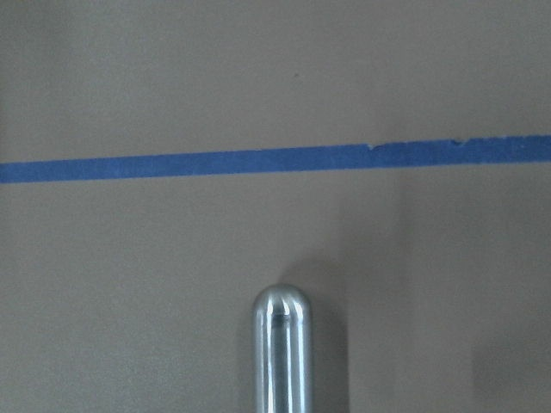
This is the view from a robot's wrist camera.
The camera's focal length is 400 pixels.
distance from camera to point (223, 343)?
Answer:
~18.1 cm.
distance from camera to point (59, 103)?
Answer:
~19.0 cm.
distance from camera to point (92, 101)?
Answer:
~18.6 cm.
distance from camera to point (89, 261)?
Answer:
~19.3 cm.
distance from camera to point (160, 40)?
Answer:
~17.7 cm.
